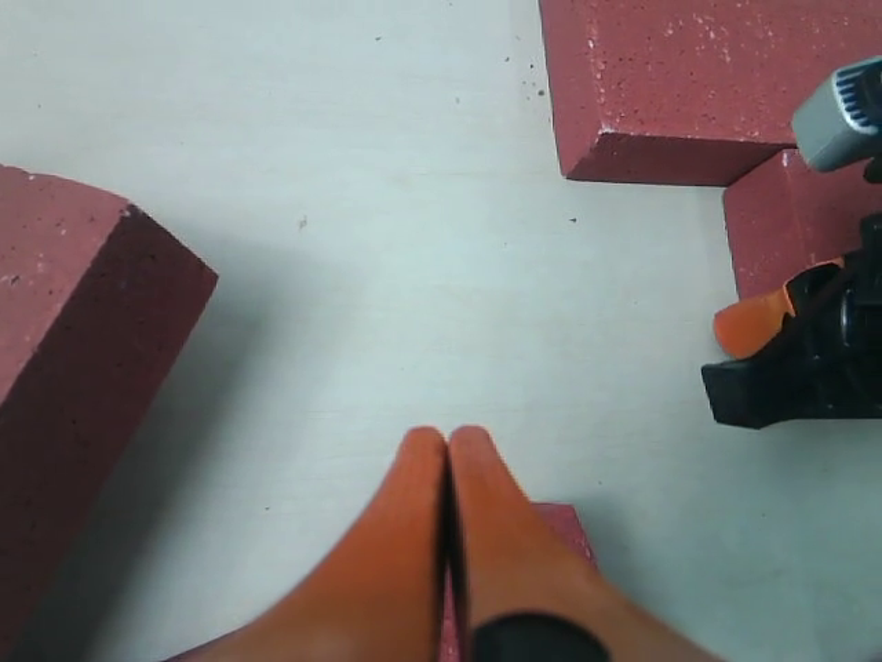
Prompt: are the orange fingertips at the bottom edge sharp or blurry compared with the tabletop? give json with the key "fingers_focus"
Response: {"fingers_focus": "blurry"}

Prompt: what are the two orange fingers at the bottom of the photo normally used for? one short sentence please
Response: they're used for gripping and picking things up.

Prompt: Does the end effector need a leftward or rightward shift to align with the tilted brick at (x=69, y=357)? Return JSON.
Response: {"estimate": "left"}

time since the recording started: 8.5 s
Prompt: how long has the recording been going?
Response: 8.5 seconds

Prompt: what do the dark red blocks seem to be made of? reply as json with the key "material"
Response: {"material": "brick or concrete"}

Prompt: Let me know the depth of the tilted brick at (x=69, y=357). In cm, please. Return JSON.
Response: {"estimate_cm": 19.0}

